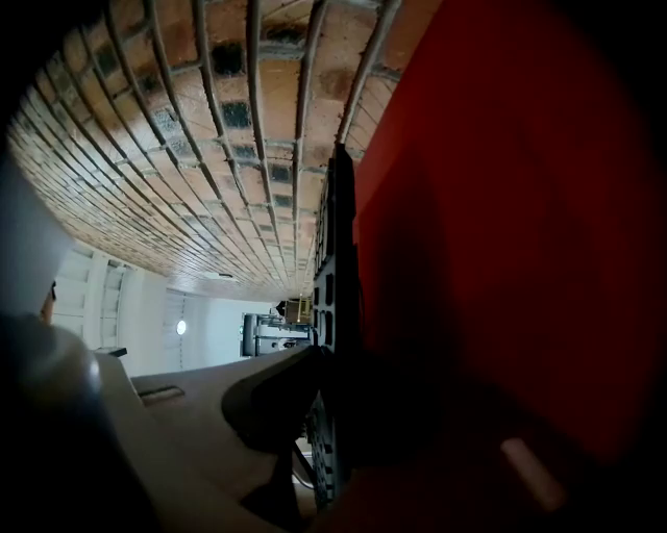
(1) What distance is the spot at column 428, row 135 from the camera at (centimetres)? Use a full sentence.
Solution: The depth of the spot at column 428, row 135 is 8.2 cm.
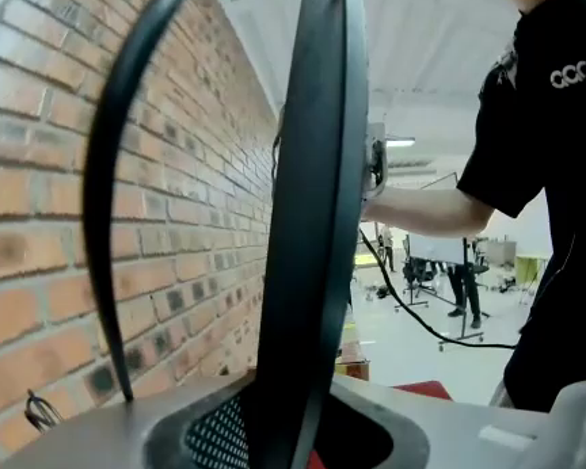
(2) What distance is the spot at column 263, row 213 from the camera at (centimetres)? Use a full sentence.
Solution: The depth of the spot at column 263, row 213 is 111.5 cm.
